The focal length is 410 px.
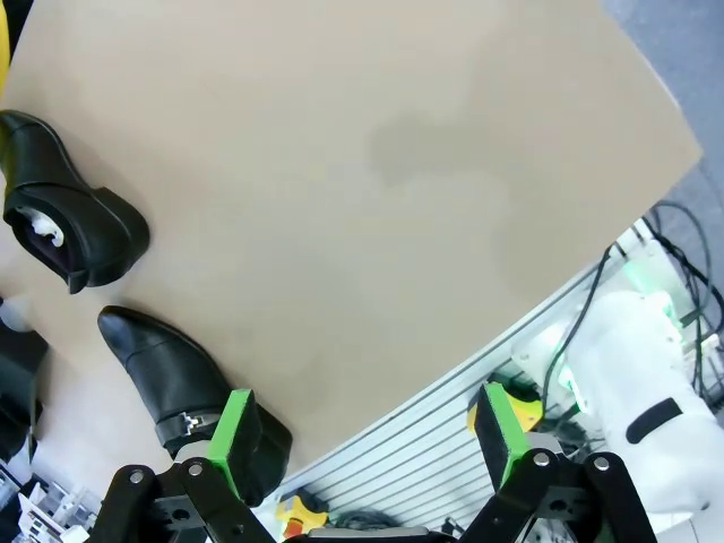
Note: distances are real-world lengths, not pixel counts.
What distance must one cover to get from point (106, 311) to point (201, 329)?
115mm

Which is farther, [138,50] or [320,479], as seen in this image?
[320,479]

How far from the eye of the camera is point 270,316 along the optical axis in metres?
0.384

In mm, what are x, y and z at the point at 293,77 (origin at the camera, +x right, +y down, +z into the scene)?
(-50, -150, 279)

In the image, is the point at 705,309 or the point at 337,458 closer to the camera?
the point at 705,309

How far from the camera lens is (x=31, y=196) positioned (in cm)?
27.0

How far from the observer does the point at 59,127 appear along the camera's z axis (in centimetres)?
32.5

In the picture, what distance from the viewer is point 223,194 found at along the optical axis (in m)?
0.333

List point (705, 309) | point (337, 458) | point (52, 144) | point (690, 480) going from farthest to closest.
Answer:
point (337, 458)
point (705, 309)
point (52, 144)
point (690, 480)

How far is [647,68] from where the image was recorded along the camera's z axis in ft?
0.734

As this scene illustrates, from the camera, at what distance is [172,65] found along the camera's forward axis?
0.934 ft

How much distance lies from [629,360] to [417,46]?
0.361 meters

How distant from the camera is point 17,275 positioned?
0.439 m

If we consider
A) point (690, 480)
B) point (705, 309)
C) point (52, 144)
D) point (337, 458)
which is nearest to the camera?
point (690, 480)

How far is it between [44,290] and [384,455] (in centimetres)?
58.8

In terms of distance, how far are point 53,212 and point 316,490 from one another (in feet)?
2.265

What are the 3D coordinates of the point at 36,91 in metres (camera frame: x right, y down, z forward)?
(-0.347, -0.202, 0.308)

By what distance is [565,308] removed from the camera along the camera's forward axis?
0.461 m

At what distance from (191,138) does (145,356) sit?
0.230m

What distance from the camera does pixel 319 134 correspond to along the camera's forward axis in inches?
11.70

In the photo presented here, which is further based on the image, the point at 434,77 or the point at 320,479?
the point at 320,479

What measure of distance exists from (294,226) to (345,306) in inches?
3.27

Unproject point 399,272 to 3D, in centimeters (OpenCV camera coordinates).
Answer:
(3.2, -0.6, 34.0)
